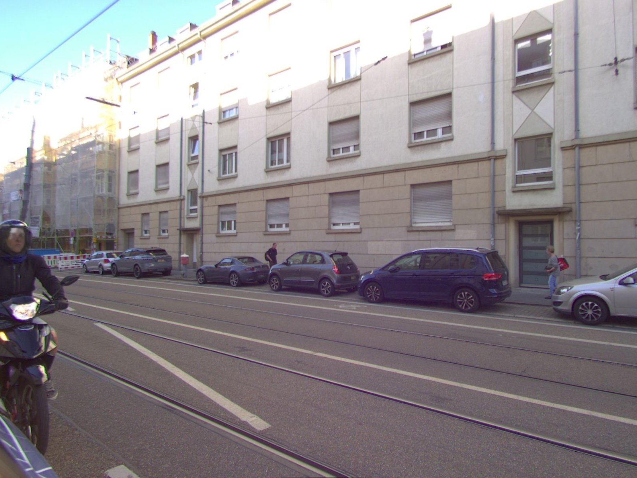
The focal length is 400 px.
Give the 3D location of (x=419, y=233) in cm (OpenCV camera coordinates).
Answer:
(392, -21, 1527)

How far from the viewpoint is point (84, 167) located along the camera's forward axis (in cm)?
3123

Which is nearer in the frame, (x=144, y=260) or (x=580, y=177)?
(x=580, y=177)

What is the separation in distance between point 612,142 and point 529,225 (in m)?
3.29

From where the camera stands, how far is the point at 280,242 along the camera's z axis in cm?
2010

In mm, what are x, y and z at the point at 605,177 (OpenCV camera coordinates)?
(8509, -1776, 11581)

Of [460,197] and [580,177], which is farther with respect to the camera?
[460,197]

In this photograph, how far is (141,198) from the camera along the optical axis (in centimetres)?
2927

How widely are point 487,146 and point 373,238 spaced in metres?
5.56

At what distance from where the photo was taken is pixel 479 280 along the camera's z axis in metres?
10.0

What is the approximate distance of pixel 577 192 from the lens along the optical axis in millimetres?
12010

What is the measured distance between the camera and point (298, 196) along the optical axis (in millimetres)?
19378

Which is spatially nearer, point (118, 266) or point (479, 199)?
point (479, 199)

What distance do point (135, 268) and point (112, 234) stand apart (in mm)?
11273

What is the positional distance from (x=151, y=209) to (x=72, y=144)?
11.2 m

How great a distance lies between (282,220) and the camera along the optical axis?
20309mm

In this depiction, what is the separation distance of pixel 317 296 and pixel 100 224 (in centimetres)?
2382

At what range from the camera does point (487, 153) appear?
13.6 metres

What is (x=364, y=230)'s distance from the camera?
16.9 m

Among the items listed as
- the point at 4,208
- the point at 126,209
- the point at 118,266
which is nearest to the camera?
the point at 118,266

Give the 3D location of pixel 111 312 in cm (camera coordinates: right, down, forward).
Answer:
(-479, 165, 931)

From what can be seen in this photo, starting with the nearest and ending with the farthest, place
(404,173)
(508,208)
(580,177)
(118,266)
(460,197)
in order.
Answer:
1. (580,177)
2. (508,208)
3. (460,197)
4. (404,173)
5. (118,266)

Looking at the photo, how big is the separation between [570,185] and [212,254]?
60.2ft
